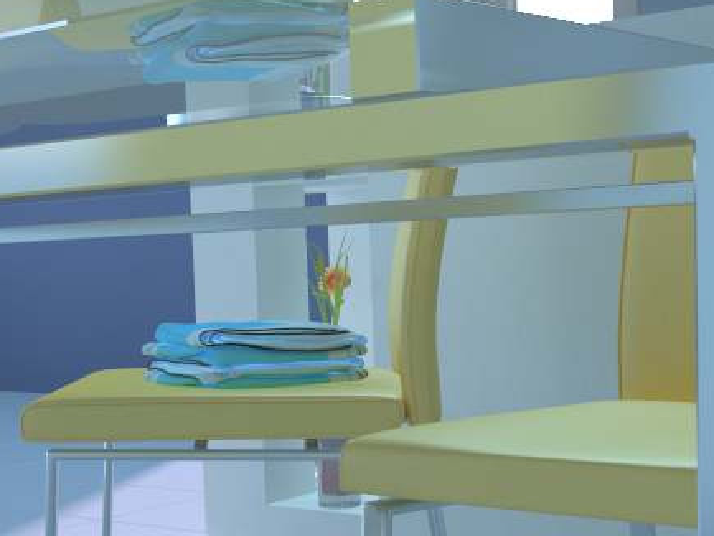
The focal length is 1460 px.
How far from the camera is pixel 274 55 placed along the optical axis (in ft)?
1.51

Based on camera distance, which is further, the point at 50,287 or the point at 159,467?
the point at 50,287

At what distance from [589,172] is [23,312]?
4275 mm

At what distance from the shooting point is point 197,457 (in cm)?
145

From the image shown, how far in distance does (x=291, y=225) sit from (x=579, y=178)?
0.81 meters

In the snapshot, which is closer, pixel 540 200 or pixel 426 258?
pixel 540 200

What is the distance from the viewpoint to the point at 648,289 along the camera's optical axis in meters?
1.34

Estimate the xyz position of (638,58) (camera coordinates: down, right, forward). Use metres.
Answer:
(-0.06, 0.08, 0.45)

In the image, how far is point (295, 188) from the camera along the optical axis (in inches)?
91.8

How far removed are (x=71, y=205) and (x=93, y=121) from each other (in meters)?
5.12

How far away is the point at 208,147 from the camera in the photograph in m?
0.40

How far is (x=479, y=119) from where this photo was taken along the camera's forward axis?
0.35 m

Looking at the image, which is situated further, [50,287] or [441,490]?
[50,287]

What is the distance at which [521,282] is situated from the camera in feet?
6.48

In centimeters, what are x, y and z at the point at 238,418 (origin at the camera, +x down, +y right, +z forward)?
(15, -12, 145)

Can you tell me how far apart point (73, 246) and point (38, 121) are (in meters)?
5.13

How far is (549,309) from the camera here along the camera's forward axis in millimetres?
1951

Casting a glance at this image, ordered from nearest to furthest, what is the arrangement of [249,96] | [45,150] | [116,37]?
[116,37], [45,150], [249,96]

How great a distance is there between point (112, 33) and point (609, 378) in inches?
61.7

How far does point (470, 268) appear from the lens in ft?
6.62

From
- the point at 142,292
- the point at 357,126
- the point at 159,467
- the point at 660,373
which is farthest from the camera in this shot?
the point at 142,292

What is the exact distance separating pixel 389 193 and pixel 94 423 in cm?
76

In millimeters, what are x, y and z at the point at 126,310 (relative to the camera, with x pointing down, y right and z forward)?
(161, -874, 5503)
